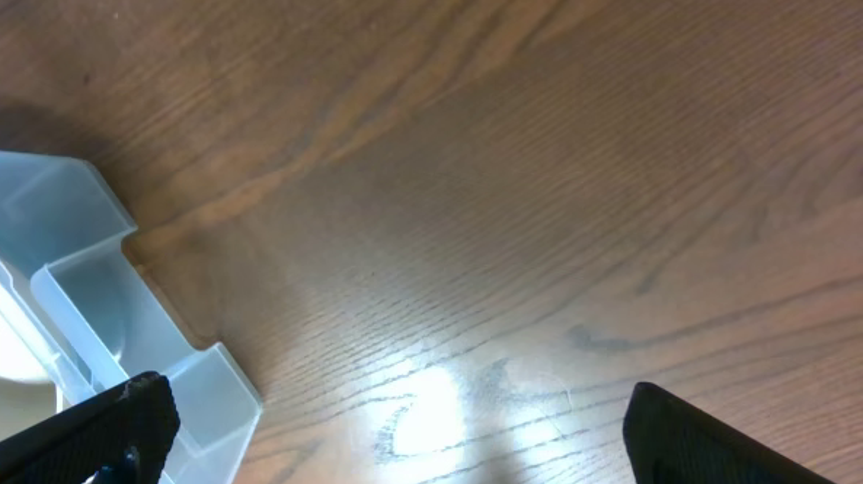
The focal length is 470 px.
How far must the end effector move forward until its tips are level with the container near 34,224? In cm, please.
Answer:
18.3 cm
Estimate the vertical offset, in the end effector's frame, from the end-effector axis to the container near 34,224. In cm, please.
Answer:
down by 3.3 cm
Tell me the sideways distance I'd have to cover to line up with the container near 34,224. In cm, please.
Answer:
left by 21.4 cm
